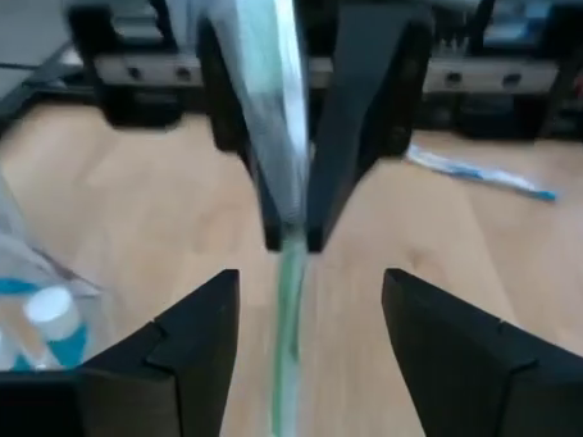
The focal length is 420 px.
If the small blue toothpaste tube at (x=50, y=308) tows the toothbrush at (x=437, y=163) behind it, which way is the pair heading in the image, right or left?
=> left
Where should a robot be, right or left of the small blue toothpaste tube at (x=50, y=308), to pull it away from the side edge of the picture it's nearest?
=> right
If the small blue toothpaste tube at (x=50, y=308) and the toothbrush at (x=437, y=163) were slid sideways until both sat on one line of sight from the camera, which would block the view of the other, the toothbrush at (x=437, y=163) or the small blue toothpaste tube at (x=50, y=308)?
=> the small blue toothpaste tube
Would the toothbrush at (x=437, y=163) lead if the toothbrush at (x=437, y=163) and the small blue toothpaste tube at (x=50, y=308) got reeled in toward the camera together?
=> no
